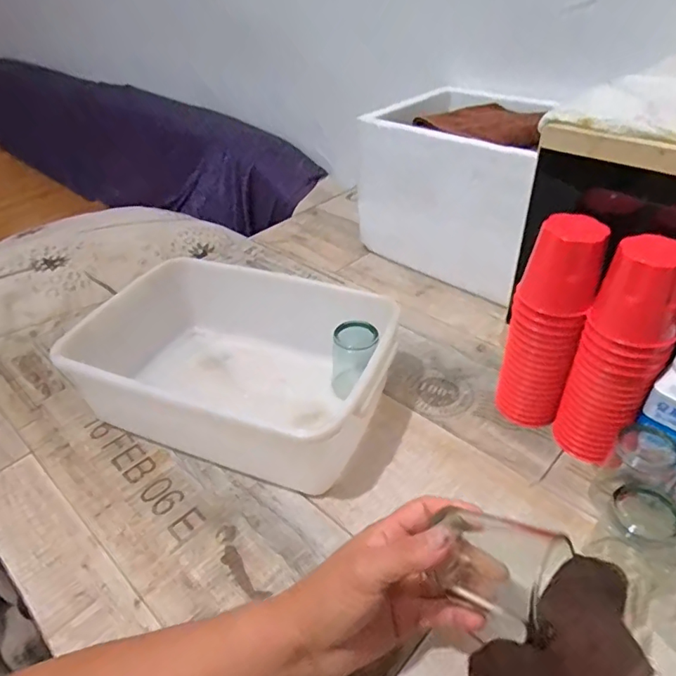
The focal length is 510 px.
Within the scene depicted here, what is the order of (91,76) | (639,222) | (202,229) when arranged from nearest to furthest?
1. (639,222)
2. (202,229)
3. (91,76)

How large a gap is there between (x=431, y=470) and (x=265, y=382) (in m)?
0.201

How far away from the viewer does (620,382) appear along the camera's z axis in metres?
0.430

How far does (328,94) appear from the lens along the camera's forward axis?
1.462 meters

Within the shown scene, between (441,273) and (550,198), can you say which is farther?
(441,273)

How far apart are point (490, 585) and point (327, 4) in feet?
3.583

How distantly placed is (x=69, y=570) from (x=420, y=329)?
44.6cm

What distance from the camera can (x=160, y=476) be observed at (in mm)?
487

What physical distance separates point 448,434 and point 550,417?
103mm

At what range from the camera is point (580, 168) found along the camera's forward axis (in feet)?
1.406

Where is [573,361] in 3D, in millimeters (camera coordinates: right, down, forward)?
(210, 21, 455)

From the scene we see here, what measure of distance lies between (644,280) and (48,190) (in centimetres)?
161.9

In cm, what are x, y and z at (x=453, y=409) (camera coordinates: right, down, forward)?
(12.3, 7.6, 54.1)

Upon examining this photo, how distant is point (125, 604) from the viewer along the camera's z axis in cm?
39.7

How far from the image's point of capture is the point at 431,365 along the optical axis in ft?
1.935

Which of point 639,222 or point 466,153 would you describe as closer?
point 639,222

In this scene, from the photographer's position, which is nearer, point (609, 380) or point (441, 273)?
point (609, 380)

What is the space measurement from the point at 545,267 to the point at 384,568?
0.271 m

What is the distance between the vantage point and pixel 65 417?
54.9 centimetres

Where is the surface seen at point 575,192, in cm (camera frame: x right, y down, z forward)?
(20.5, -12.5, 44.0)

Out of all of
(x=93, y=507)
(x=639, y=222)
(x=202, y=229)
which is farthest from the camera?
(x=202, y=229)

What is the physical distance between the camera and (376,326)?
53.6cm

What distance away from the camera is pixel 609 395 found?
444mm
